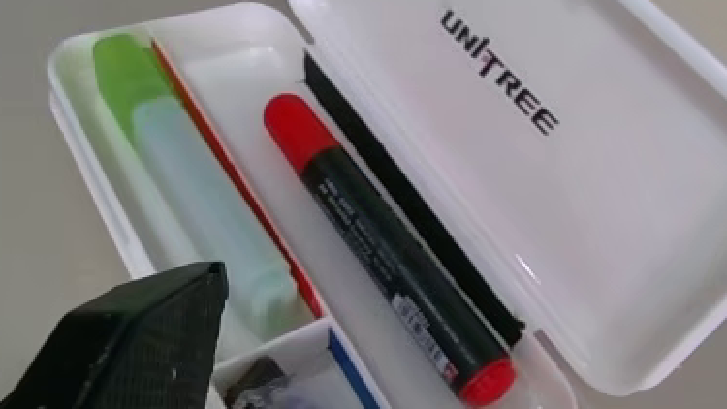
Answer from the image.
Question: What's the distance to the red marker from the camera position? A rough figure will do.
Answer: The depth is 201 mm.

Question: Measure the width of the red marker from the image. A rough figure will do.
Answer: I'd estimate 15 mm.

